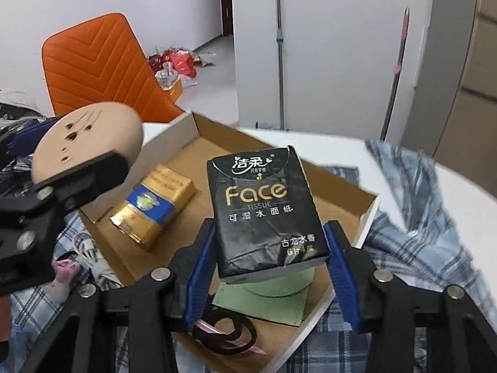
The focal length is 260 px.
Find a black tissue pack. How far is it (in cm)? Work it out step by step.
Location: (268, 224)
Opposite edges: (215, 221), (315, 208)
Size in the image = √((315 − 215)² + (221 − 208)²) = 101 px
Actual size ≈ 4.5 cm
Distance = focal length × actual size / size in the image = 260 × 4.5 / 101 = 11.6 cm
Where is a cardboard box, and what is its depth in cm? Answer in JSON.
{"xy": [193, 139], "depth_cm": 32.4}
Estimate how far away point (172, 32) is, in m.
2.599
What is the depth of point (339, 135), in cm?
142.3
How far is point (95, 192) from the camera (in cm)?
9.7
